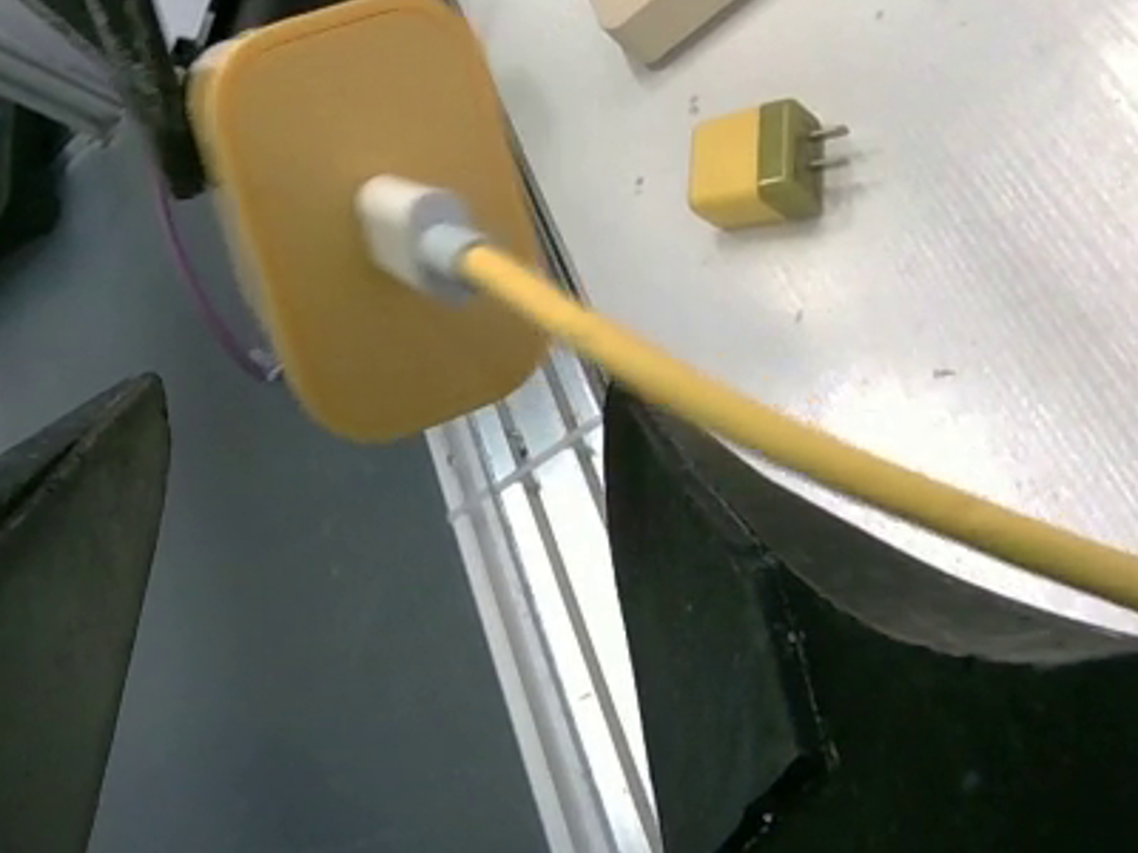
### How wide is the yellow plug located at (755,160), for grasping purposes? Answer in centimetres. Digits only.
5.0

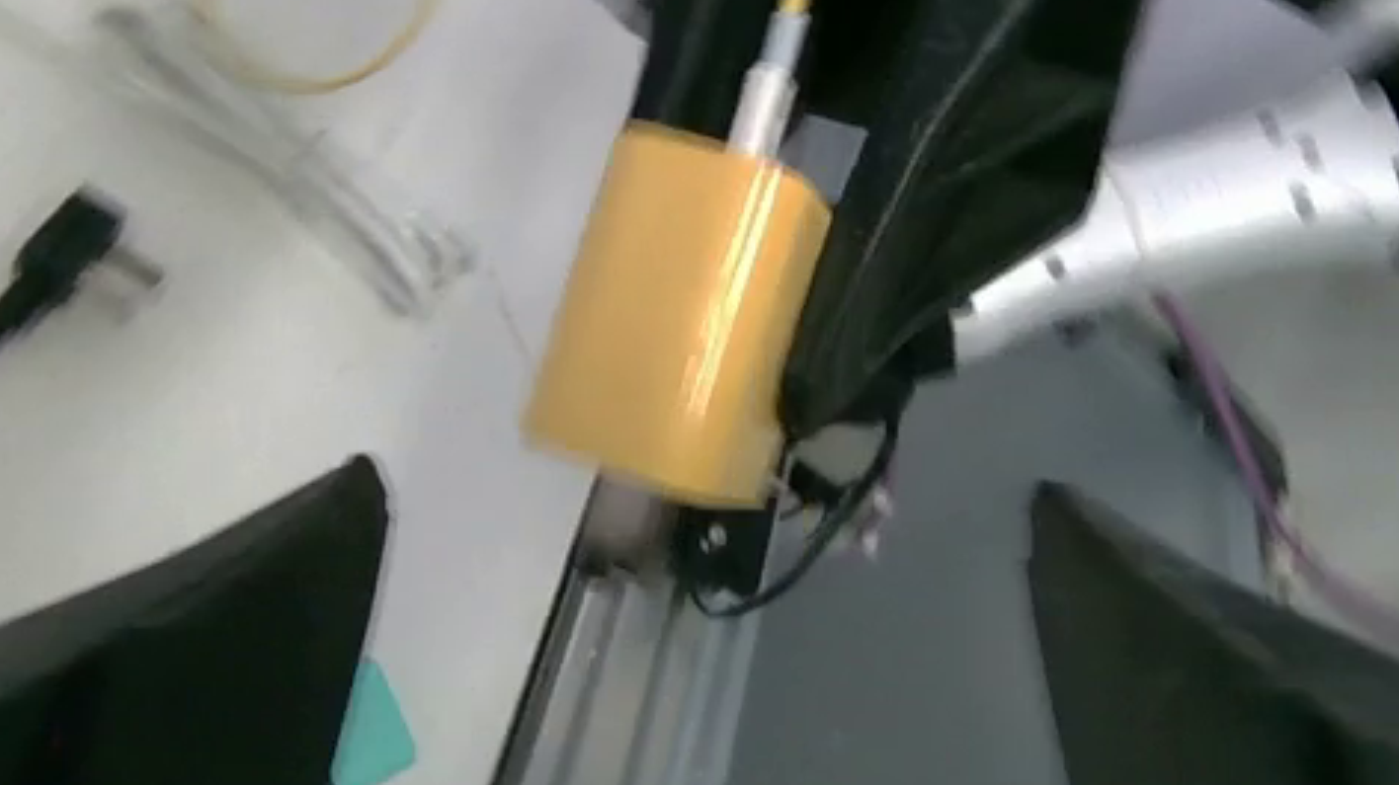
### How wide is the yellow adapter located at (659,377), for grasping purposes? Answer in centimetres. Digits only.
3.0

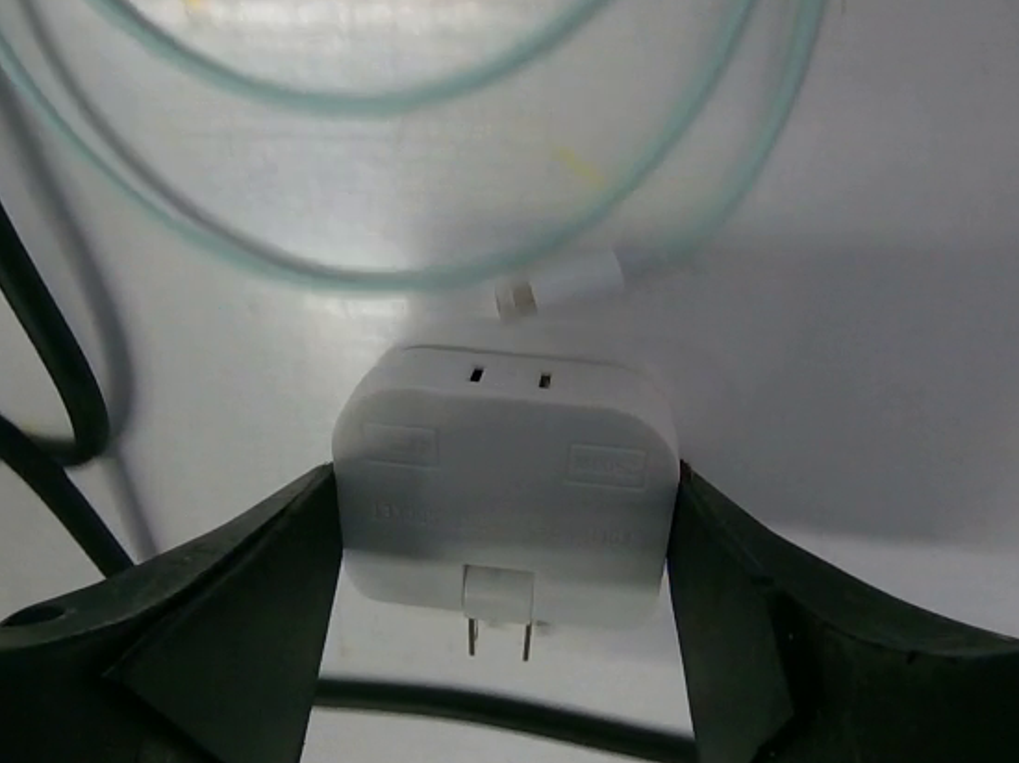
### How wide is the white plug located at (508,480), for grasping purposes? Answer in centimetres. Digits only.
6.2

